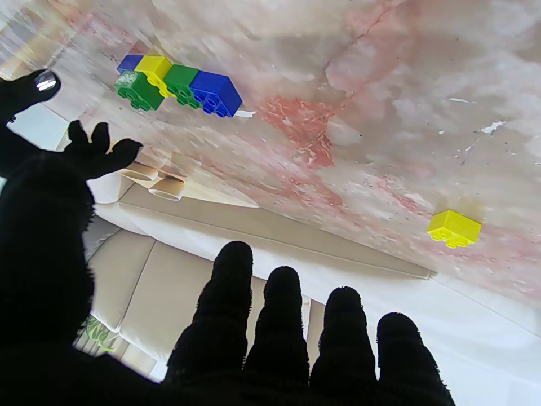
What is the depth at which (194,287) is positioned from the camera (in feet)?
2.10

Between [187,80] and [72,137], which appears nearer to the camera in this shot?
[187,80]

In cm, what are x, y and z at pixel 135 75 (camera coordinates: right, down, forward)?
(-12.5, -11.8, 28.2)

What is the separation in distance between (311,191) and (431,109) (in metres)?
0.23

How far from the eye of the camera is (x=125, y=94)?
0.981ft

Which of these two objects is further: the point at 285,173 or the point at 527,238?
the point at 285,173

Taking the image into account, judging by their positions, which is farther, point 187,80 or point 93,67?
point 93,67

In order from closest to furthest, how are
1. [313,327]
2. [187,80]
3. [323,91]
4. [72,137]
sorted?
[323,91], [187,80], [72,137], [313,327]

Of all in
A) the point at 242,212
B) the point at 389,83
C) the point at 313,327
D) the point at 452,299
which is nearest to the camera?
the point at 389,83

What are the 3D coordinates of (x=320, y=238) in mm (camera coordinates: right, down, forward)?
(92, 66, 572)

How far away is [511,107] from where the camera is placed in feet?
0.52

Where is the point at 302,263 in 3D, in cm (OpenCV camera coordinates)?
(5.9, 11.2, 57.6)

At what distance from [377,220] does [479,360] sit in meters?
0.26

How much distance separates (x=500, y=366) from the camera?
1.400ft

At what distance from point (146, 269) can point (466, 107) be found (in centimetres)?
70.0

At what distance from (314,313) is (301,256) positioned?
0.10 metres

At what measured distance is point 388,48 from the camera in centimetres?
16.0

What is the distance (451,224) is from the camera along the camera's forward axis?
0.28 metres

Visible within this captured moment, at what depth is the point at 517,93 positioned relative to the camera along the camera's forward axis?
0.15 m

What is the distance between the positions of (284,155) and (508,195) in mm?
199

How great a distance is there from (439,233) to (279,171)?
0.612ft

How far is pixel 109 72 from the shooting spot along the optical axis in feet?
1.12

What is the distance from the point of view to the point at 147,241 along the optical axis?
0.75 meters
